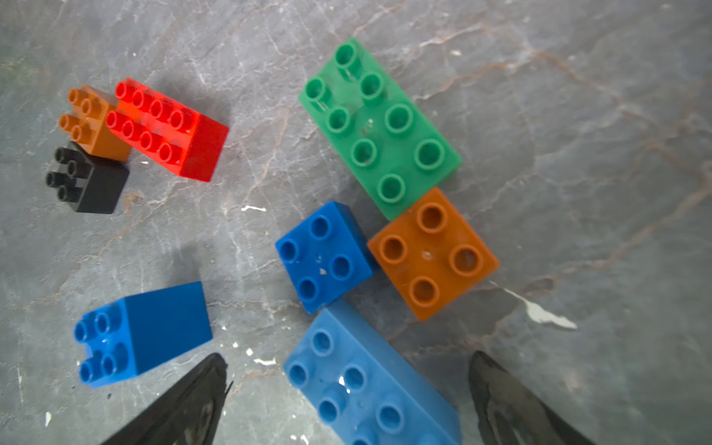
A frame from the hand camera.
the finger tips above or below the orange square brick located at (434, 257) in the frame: below
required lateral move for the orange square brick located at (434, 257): right
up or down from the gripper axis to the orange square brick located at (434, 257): up
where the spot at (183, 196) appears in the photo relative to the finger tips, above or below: above
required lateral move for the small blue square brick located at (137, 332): left
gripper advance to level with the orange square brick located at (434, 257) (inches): 0.4
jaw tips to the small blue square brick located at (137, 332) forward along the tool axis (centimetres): 1.4
